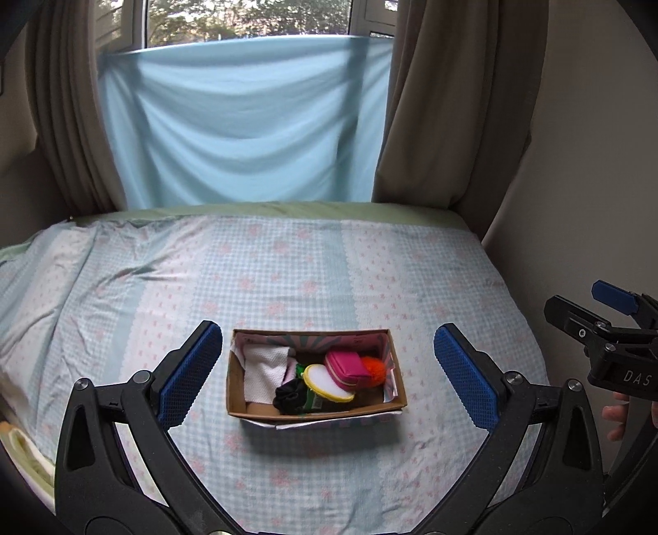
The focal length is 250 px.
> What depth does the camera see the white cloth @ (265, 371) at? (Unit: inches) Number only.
17.8
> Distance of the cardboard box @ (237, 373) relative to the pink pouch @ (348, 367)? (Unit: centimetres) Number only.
21.5
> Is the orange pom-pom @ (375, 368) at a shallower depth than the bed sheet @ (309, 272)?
Yes.
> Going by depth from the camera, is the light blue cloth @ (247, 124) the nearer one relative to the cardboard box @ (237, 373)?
No.
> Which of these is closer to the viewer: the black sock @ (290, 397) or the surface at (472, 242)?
black sock @ (290, 397)
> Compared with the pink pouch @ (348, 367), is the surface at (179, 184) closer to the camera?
No.
